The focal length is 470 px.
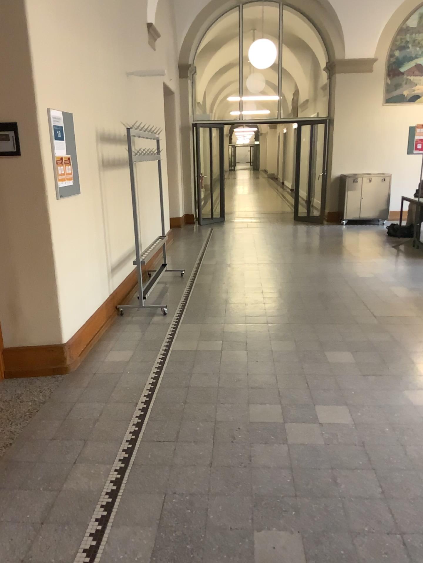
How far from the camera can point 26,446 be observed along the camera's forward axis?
99.3 inches

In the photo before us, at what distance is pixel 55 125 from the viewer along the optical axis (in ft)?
10.4

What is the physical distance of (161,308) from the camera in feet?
15.3

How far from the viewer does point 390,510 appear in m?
2.02

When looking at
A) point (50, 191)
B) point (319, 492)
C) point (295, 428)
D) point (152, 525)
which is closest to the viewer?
point (152, 525)

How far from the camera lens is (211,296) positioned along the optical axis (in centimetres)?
493

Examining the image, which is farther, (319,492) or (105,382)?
(105,382)

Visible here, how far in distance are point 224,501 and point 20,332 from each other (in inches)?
77.6

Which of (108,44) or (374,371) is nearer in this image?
(374,371)

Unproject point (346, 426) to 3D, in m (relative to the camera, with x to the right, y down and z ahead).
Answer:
(0.76, 0.85, 2.63)

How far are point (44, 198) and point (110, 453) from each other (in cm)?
169

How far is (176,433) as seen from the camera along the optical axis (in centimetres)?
263

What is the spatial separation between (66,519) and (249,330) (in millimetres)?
2365

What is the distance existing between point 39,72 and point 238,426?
2.50 metres

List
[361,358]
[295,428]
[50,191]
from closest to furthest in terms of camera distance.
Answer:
[295,428] < [50,191] < [361,358]

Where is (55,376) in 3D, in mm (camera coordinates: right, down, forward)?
(-1111, 721, 3330)

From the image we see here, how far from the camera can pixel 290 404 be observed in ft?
9.48

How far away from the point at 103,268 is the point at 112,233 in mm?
529

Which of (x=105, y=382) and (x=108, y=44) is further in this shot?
(x=108, y=44)

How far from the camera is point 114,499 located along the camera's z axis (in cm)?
212

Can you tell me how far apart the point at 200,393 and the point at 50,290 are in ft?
4.13

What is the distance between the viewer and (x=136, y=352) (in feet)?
12.1

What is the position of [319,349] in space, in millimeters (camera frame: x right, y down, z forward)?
(857, 587, 3670)
